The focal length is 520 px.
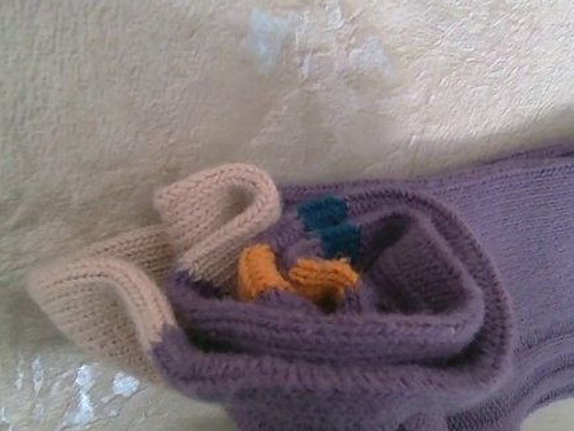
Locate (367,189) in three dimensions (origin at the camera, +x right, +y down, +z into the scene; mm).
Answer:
(15, -5, 97)

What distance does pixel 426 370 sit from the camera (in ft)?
0.238

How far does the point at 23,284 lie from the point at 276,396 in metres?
0.049

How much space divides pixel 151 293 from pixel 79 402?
4.1 cm

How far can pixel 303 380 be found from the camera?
2.58 inches

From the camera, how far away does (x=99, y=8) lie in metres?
0.075

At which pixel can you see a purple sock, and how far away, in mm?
(426, 304), 86 mm

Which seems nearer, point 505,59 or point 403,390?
point 403,390

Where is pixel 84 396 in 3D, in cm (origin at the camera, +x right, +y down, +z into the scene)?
(-3.9, 3.5, 10.1)

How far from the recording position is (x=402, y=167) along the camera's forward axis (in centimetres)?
10.5

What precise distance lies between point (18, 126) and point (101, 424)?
62 mm

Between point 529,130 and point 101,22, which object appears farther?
point 529,130

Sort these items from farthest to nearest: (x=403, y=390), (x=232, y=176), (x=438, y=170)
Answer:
(x=438, y=170), (x=232, y=176), (x=403, y=390)

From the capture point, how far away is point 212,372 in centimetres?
6.7

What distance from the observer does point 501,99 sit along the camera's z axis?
10.7 centimetres

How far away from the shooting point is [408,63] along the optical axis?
9.6cm

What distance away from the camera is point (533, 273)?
0.125m
